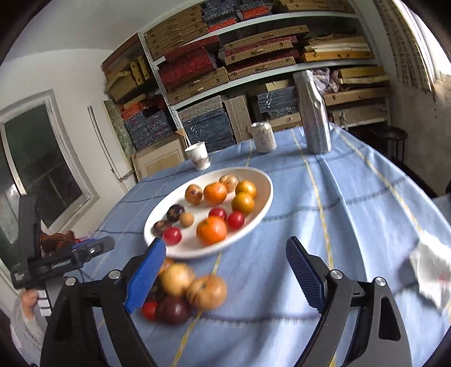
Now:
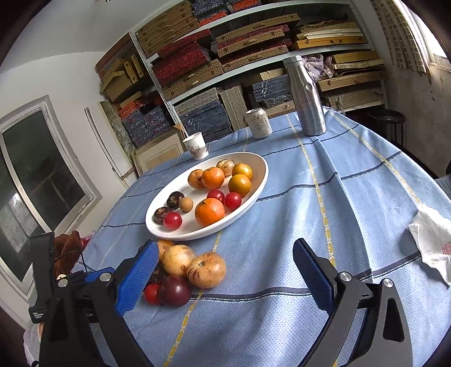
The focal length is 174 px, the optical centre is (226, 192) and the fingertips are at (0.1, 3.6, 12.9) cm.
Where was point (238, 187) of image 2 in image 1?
[241, 206]
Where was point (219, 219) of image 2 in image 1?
[220, 239]
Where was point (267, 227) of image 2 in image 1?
[269, 251]
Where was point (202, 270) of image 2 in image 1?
[202, 295]
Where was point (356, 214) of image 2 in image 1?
[359, 242]
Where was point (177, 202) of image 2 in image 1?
[177, 217]
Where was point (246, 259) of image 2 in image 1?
[247, 282]
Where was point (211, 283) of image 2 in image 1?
[211, 307]
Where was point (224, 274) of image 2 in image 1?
[224, 298]
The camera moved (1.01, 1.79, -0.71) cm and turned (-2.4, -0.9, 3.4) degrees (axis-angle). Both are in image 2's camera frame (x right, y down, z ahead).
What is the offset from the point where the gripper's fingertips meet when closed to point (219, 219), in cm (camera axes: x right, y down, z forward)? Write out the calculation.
Match in image 1: (220, 239)
Lens distortion: too large to triangulate
Depth by eye ≈ 24.4 cm
Right of the camera = (x − centre x) × depth ÷ focal length = (219 − 226) × 24.4 ÷ 174 = -1.0 cm
Down from the camera = (y − centre y) × depth ÷ focal length = (219 − 192) × 24.4 ÷ 174 = 3.8 cm
Offset = (right, down, depth) − fingertips = (-1.0, 3.8, 24.4) − (0.1, 3.6, 12.9) = (-1.1, 0.2, 11.5) cm
Between the fingers? no
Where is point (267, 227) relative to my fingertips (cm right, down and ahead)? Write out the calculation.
Match in image 1: (269, 251)
Lens distortion: too large to triangulate
Depth by eye ≈ 22.6 cm
Right of the camera ≈ 5.5 cm
Down from the camera ≈ 4.7 cm
Offset = (right, down, depth) − fingertips = (5.5, 4.7, 22.6) − (0.1, 3.6, 12.9) = (5.4, 1.1, 9.7) cm
Between the fingers? no
